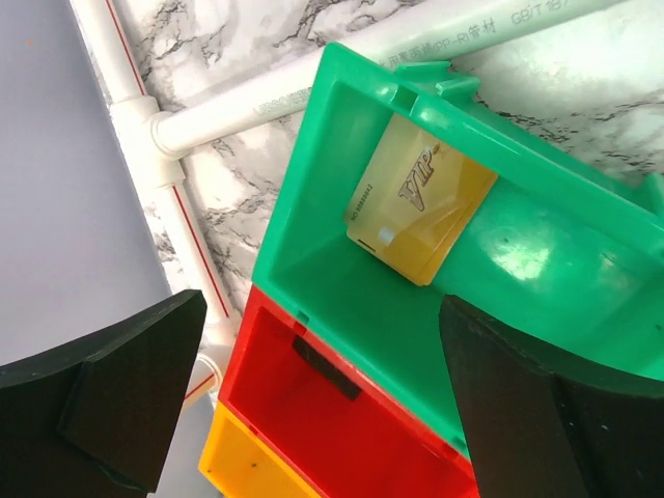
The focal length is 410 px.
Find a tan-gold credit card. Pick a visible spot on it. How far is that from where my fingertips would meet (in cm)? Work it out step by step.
Where the fingertips would meet: at (317, 305), depth ≈ 14.9 cm
Tan-gold credit card: at (420, 191), depth ≈ 20.1 cm
Forward = object depth - fingertip depth = 20.1 - 14.9 = 5.2 cm
Right of the fingertips ≈ 4.9 cm
Down from the fingertips ≈ -5.0 cm
Straight-line distance = √(forward² + right² + down²) = √(5.2² + 4.9² + (-5.0)²) = 8.7 cm
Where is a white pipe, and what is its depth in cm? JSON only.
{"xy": [437, 30], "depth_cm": 16.4}
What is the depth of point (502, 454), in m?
0.092
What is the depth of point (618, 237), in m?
0.115
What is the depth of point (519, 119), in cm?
18.6
